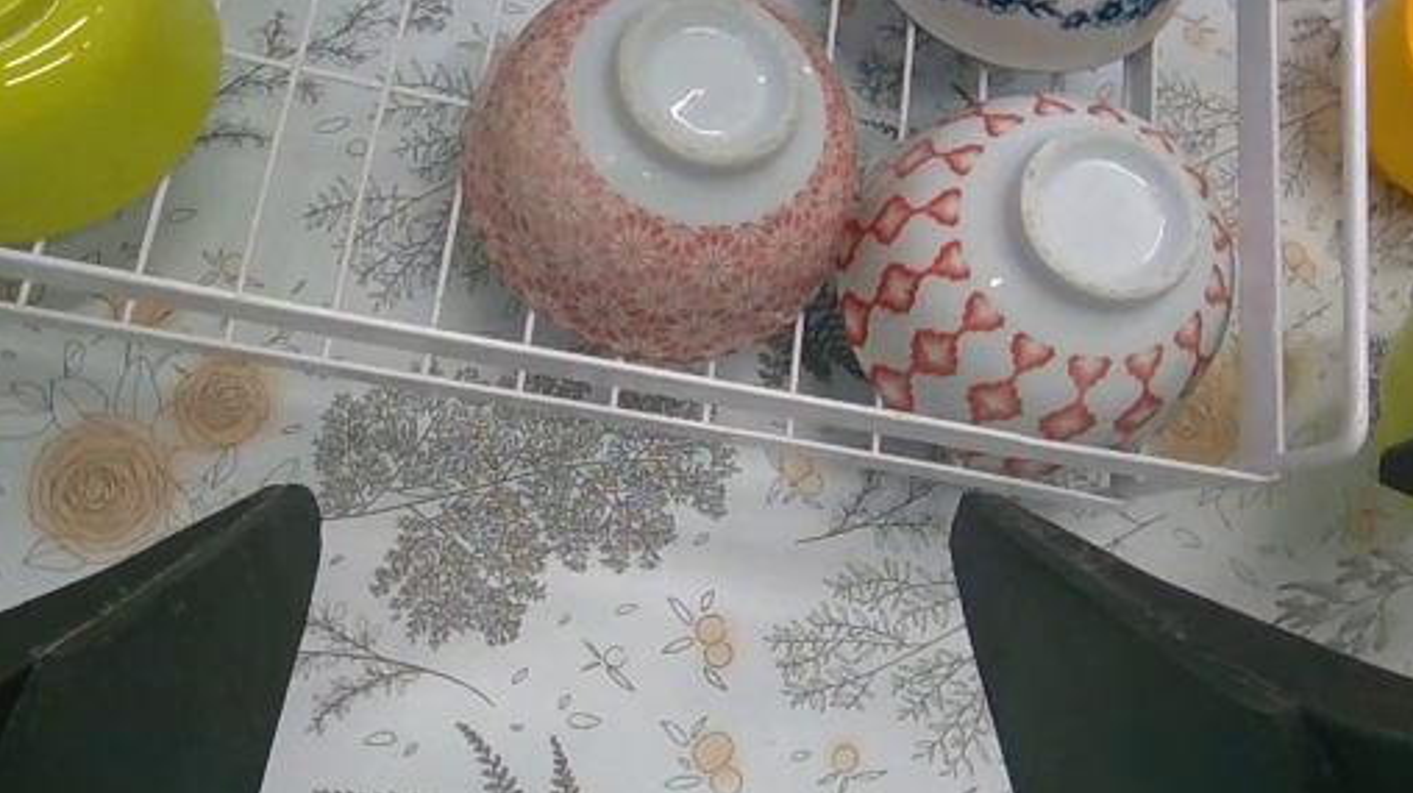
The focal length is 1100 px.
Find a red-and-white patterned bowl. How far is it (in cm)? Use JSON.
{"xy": [1038, 251], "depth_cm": 27.5}
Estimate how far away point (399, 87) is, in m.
0.361
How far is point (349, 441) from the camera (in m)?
0.333
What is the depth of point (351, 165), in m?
0.354
